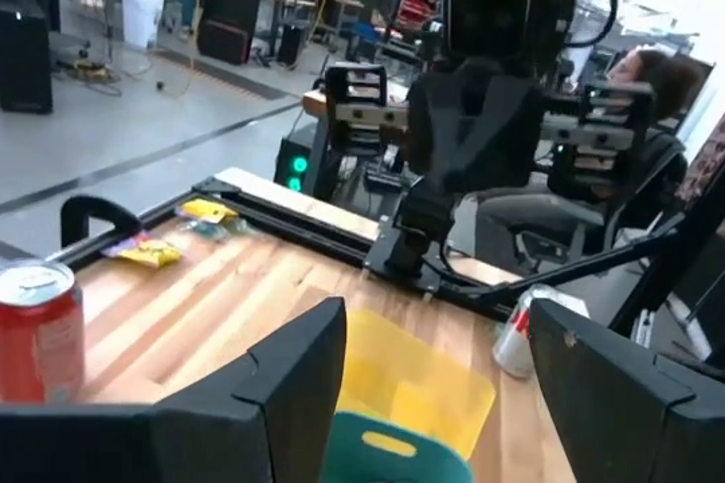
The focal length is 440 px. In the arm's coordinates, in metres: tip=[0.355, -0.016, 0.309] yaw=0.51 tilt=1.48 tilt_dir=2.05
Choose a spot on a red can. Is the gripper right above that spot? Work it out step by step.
Red can: pixel (28, 309)
Spot straight below the gripper: below the image
Gap right in the image ≈ -0.236 m
Gap up in the image ≈ 0.171 m
Image right, in the arm's axes = (cos(yaw), sin(yaw)) = (cos(0.51), sin(0.51)) = (0.873, 0.488)
Image up, in the arm's axes = (-sin(yaw), cos(yaw)) = (-0.488, 0.873)
Move = gap right · image right + gap up · image up = -0.236 · (0.873, 0.488) + 0.171 · (-0.488, 0.873) = (-0.289, 0.034) m
Target = tip + move = (0.355, -0.016) + (-0.289, 0.034) = (0.066, 0.018) m
Length of the move = √((-0.289)² + 0.034²) = 0.291 m
Lined up (within 0.02 m)? 0.291 ≥ 0.02, so no
